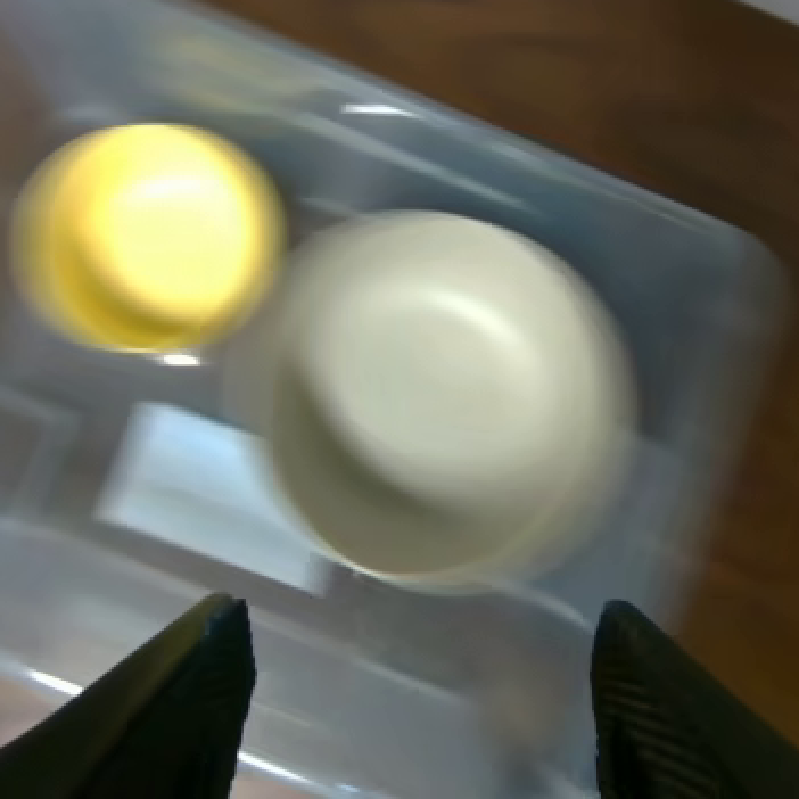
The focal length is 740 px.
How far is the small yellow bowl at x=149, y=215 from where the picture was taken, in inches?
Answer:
It's roughly 16.2 in from the lens.
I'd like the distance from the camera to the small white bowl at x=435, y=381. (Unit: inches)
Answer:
It's 15.1 in away.
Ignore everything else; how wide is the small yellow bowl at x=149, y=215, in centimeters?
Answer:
About 15.6 cm across.
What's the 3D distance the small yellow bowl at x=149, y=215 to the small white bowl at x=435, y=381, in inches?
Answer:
Around 7.4 in, point to point.
